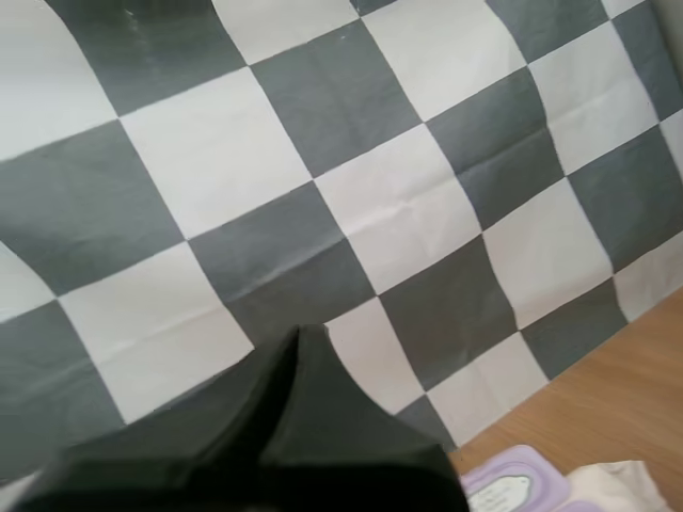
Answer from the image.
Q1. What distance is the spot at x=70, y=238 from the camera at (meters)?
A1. It's 0.427m away.

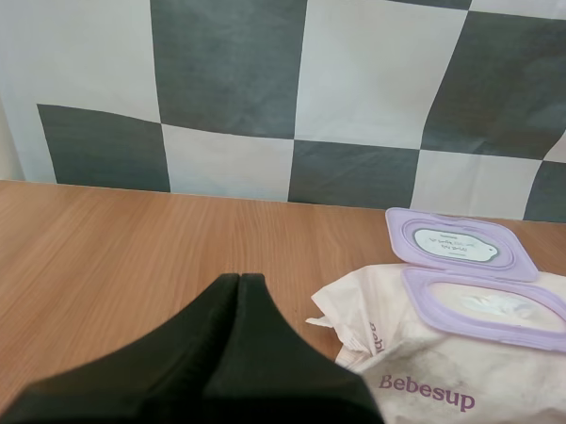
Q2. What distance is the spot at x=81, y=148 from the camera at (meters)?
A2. It's 0.445m away.

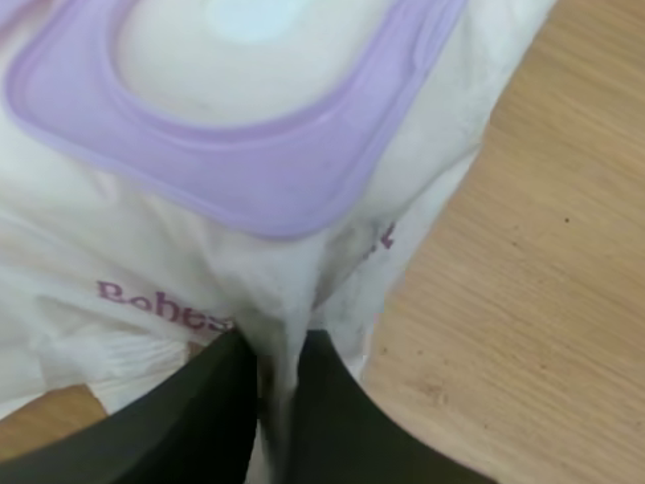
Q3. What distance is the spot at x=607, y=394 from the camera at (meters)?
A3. It's 0.166m away.

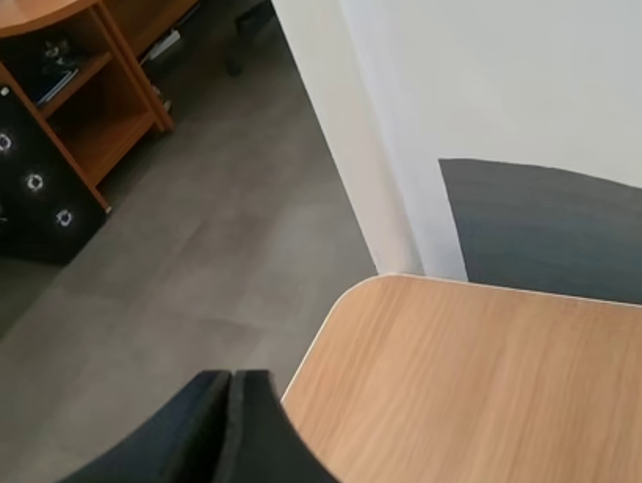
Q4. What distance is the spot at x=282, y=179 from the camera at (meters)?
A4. It's 2.071m away.

